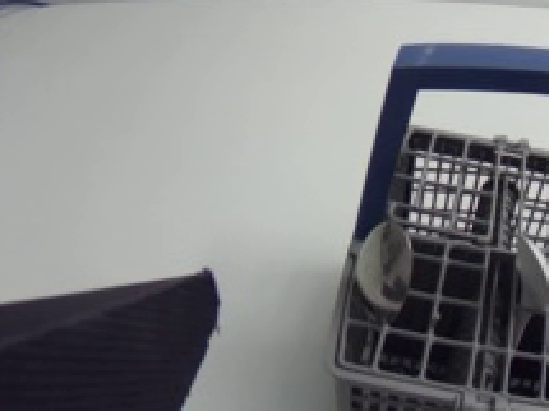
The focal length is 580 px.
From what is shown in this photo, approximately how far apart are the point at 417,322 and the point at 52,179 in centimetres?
35.0

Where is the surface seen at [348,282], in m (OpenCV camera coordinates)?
(0.029, 0.031, 0.230)

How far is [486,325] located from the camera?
8.37 inches

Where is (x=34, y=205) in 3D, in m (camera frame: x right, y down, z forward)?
(-0.195, 0.004, 0.442)

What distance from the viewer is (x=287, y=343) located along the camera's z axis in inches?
13.67

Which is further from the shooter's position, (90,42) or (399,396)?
(90,42)

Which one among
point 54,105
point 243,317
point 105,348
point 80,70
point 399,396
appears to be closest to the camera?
point 105,348

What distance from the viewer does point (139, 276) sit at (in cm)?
38.8

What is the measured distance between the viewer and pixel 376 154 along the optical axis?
0.690 feet

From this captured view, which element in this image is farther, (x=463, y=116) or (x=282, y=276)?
(x=463, y=116)

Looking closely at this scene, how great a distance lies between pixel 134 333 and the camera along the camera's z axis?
8.3 cm

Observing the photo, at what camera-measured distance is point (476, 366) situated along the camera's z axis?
202mm

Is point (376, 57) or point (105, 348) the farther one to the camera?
point (376, 57)

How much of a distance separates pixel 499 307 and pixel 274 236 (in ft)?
0.69

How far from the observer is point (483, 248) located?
0.24 meters

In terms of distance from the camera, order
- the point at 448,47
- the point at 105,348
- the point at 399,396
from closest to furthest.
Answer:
1. the point at 105,348
2. the point at 448,47
3. the point at 399,396

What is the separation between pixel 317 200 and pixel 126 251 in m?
0.14

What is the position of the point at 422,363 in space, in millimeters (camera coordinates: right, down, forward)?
(53, 60, 205)

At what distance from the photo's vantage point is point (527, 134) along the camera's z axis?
18.23 inches

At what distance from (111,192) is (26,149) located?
113 mm

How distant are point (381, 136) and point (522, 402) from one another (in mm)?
111

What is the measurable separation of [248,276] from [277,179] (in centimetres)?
9.3

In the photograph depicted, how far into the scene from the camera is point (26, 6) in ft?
2.30
